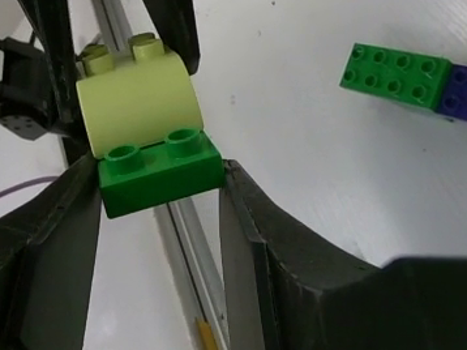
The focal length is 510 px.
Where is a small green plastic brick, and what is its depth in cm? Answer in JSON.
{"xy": [406, 77], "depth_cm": 30.9}
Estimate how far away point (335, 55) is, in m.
0.40
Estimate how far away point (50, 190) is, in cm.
11.5
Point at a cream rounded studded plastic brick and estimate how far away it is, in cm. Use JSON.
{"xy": [136, 99], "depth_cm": 14.3}
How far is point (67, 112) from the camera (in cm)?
16.1
